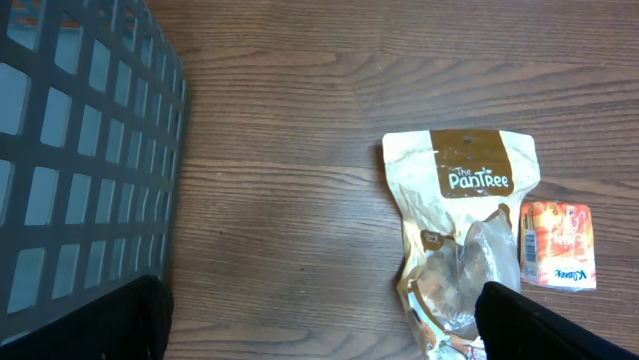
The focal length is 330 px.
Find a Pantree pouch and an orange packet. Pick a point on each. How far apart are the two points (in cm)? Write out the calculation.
Pantree pouch: at (462, 173), depth: about 28.1 cm
Orange packet: at (555, 236), depth: about 29.1 cm
Difference in the image plane: about 10.6 cm
Depth difference = 29.1 - 28.1 = 1.0 cm
Straight-line distance = sqrt(difference in the image plane^2 + depth difference^2) = sqrt(10.6^2 + 1.0^2) = 10.6 cm
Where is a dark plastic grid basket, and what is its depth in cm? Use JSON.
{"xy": [96, 99], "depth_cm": 17.6}
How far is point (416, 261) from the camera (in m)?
0.307
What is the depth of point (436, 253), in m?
0.297
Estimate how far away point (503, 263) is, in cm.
27.5
